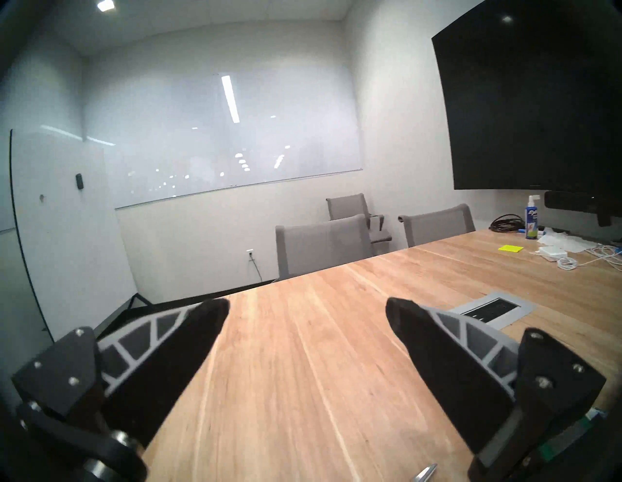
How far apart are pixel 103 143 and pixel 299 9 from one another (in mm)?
2488

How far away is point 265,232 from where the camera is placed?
258.2 cm

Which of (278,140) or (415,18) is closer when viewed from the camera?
(415,18)

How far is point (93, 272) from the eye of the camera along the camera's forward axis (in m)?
1.64

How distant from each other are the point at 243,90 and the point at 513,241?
2.61 meters

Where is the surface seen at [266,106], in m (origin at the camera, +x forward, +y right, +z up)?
(2.378, -0.445, 1.399)

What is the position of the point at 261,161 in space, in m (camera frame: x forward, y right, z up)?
(2.456, -0.508, 0.827)

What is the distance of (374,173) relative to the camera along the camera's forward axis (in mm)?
2487

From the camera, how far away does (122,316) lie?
218.4 cm

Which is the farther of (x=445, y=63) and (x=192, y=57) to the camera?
(x=192, y=57)

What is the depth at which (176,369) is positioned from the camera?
0.07 m

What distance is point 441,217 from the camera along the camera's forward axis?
1.16 metres

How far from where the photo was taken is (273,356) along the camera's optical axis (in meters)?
0.47

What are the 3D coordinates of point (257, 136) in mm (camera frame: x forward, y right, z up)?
(2408, -542, 1082)

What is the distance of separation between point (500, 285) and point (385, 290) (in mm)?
317

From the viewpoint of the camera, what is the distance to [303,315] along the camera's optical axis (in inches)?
24.30

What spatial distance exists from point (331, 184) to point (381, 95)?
39.93 inches

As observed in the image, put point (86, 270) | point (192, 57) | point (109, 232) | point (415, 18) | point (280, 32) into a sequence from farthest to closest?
point (280, 32) → point (192, 57) → point (109, 232) → point (86, 270) → point (415, 18)

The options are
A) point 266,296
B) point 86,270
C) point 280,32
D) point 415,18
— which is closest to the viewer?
point 266,296

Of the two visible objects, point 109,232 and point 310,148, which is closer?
point 109,232

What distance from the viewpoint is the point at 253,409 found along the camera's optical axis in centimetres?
34.4

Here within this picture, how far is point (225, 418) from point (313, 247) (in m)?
0.86

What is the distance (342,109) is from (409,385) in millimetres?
2791
